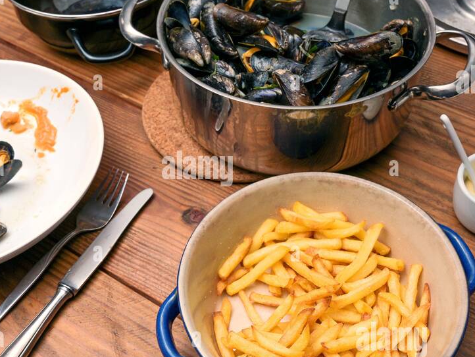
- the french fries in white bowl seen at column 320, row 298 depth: 23.9 inches
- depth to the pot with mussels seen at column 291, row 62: 29.2 inches
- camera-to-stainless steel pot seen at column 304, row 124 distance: 26.6 inches
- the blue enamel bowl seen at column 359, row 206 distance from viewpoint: 26.1 inches
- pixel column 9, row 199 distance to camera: 29.2 inches
